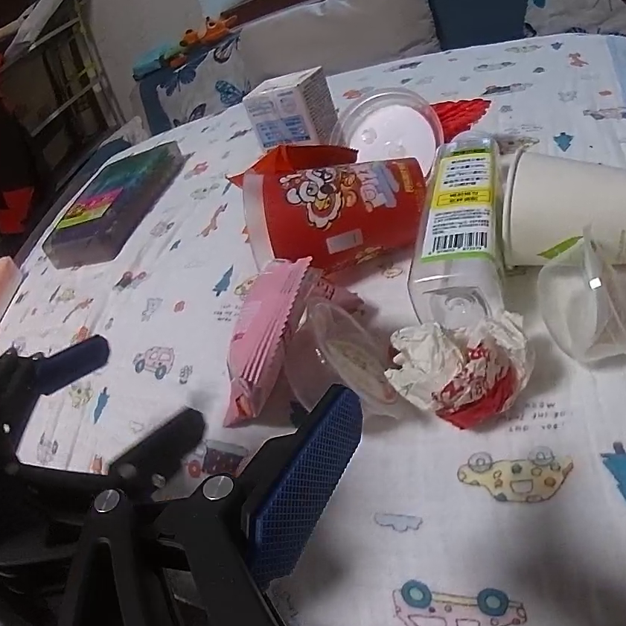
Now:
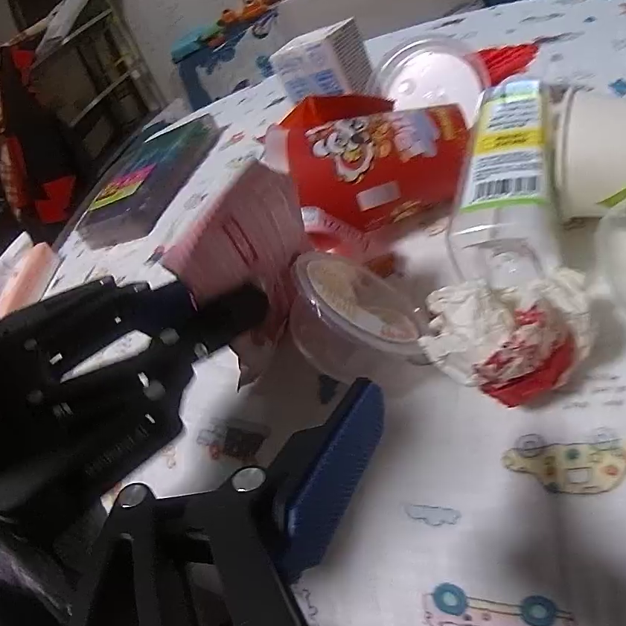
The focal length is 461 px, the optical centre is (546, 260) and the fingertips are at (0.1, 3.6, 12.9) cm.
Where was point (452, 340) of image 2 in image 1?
[412, 373]
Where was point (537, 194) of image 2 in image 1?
[484, 248]
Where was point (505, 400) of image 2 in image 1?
[457, 424]
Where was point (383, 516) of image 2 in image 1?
[355, 524]
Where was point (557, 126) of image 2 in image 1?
[504, 179]
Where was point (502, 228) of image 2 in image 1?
[454, 278]
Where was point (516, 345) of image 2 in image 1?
[466, 376]
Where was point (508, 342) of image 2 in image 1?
[460, 373]
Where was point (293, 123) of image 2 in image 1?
[266, 168]
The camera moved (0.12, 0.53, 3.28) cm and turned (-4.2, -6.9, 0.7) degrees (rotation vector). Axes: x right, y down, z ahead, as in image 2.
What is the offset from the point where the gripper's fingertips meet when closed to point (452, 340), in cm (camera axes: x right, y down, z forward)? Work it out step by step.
Match in image 1: (412, 373)
Lens distortion: too large to triangulate
Depth by eye ≈ 15.5 cm
Right of the camera = (x − centre x) × depth / focal length = (452 − 546) × 15.5 / 461 = -3.2 cm
Down from the camera = (y − centre y) × depth / focal length = (340 − 260) × 15.5 / 461 = 2.7 cm
Offset = (right, down, depth) − fingertips = (-3.2, 2.7, 15.5) − (0.1, 3.6, 12.9) = (-3.3, -0.9, 2.6) cm
Between the fingers? no
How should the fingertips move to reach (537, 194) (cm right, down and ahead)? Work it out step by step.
Match in image 1: (484, 248)
Lens distortion: small
With the camera's turn undone = (484, 248) rotated by (4.2, 6.9, -0.7) degrees = (539, 215)
Shift in y = 215 − 194 = 21 px
Pixels from centre = 215 − 260 = -45 px
Depth = (focal length × move down − pixels from centre × move ahead) / shift = (461 × 0.53 − (-45) × 3.28) / 21 = (244.33 − (-147.6)) / 21 = 391.93 / 21 = 18.7 cm
Right of the camera = (x − centre x) × depth / focal length = (537 − 546) × 18.7 / 461 = -0.4 cm
Down from the camera = (y − centre y) × depth / focal length = (194 − 260) × 18.7 / 461 = -2.7 cm
Offset = (right, down, depth) − fingertips = (-0.4, -2.7, 18.7) − (0.1, 3.6, 12.9) = (-0.5, -6.3, 5.8) cm
Between the fingers? no
